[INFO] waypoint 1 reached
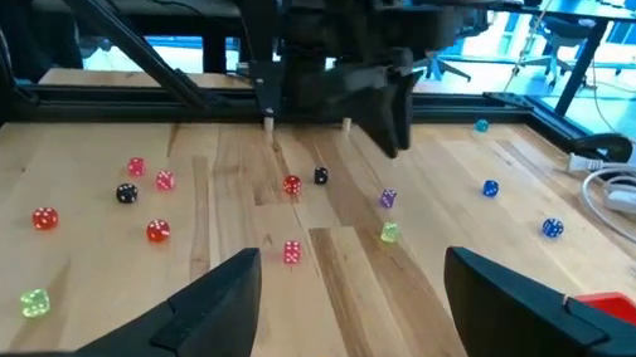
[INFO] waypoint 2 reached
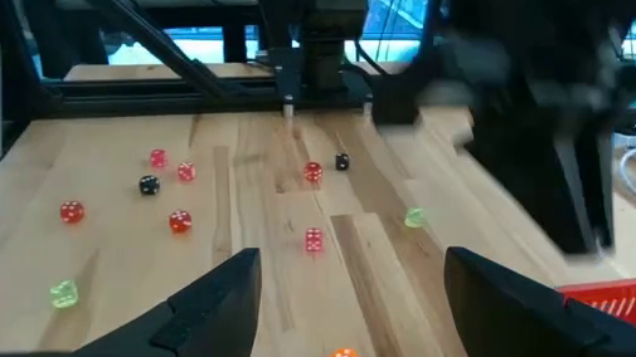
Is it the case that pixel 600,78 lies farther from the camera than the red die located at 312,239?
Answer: No.
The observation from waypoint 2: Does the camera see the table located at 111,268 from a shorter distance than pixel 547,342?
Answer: No.
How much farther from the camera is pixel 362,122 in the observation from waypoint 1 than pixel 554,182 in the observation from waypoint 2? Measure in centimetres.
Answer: 20.9 cm.
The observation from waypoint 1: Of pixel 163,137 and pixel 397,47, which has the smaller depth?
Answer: Pixel 397,47.
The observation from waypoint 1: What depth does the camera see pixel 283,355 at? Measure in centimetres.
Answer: 26.3 cm.
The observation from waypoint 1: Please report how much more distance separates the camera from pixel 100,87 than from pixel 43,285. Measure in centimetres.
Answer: 24.3 cm.
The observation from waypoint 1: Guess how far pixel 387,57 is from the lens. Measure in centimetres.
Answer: 36.1 cm.
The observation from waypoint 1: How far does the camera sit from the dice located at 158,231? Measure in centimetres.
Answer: 33.5 cm.
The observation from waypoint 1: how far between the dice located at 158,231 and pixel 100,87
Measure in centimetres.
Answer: 29.6 cm.
